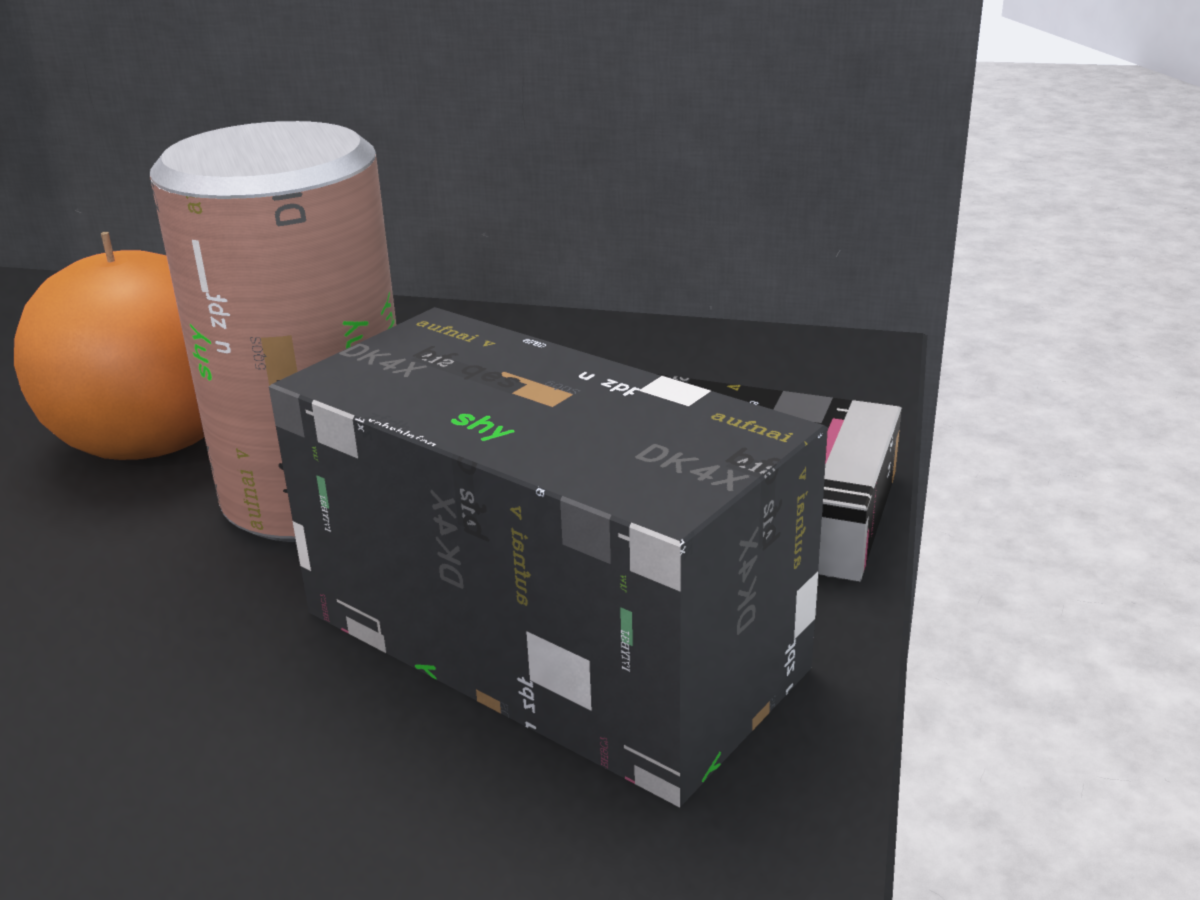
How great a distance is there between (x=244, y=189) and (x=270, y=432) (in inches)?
3.00

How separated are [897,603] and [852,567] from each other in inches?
0.67

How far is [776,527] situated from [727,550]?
2.3 centimetres

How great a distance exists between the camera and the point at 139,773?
319mm

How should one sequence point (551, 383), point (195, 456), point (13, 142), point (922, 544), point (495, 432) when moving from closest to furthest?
point (495, 432) → point (551, 383) → point (195, 456) → point (13, 142) → point (922, 544)

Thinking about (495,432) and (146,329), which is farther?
(146,329)

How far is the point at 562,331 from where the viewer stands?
55.0cm

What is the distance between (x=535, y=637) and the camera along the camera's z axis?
1.018 ft

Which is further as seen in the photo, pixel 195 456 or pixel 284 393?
pixel 195 456

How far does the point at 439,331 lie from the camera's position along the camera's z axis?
36.4 cm

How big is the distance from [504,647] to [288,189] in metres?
0.141

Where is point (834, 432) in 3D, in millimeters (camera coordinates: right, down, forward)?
(76, -6, 406)

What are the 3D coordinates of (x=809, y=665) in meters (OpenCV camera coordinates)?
(0.057, 0.059, 0.344)

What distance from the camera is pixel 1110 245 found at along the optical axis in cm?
276.9

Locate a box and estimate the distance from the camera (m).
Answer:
(560, 537), 0.289 m

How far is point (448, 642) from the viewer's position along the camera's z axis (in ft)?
1.100

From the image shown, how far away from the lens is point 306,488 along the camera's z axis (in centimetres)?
34.7

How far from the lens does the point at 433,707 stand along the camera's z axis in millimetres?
338
